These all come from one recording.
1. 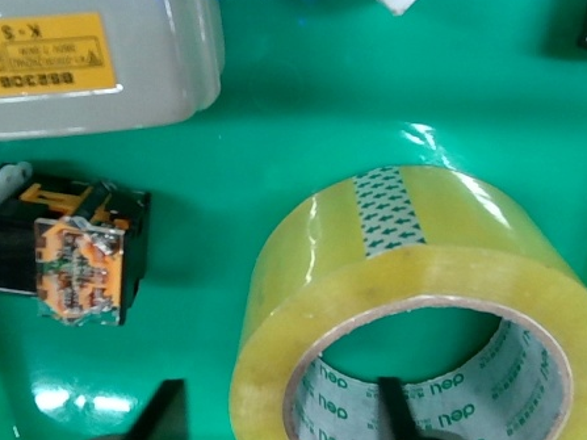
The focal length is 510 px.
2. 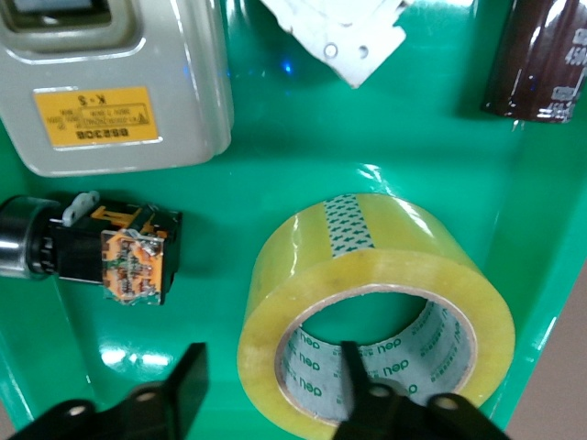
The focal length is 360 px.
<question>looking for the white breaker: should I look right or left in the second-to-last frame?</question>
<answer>Left.</answer>
